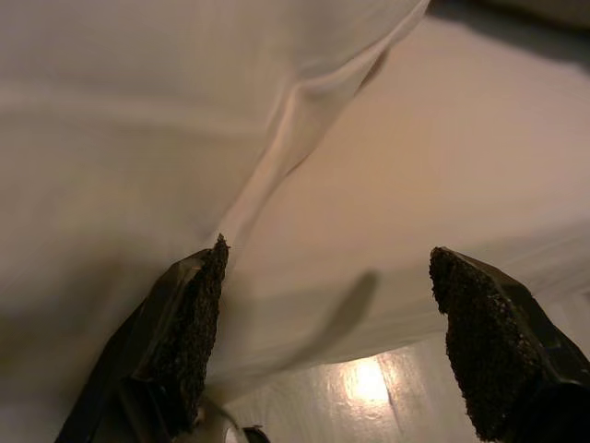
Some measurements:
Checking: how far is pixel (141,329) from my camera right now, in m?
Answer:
About 0.074 m.
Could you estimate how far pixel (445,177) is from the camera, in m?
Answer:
About 0.175 m.
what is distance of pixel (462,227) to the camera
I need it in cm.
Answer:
18.3 cm from the camera.
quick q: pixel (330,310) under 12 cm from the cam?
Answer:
Nope
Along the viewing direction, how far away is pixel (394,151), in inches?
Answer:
Maybe 6.8 in.
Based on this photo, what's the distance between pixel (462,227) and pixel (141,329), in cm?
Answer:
Estimated: 15.8 cm.
